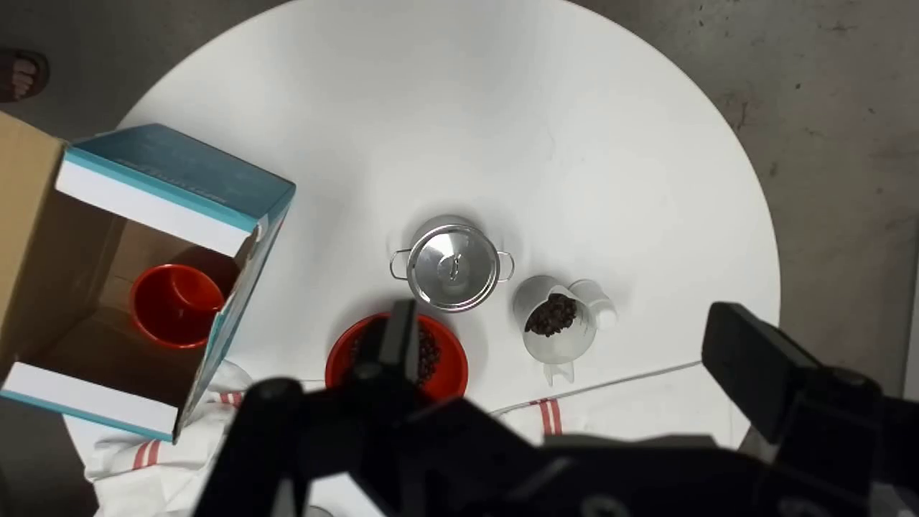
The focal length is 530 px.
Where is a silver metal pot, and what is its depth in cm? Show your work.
Location: (454, 257)
Edge pixels: (422, 300), (481, 232)
Apparent size = sqrt((481 - 422)^2 + (300 - 232)^2) = 90 px
Actual size: about 9.7 cm
Depth = focal length * actual size / apparent size = 530 * 9.7 / 90 = 57.1 cm
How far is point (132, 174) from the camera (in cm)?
40.5
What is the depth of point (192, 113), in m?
0.539
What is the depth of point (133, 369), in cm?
53.2
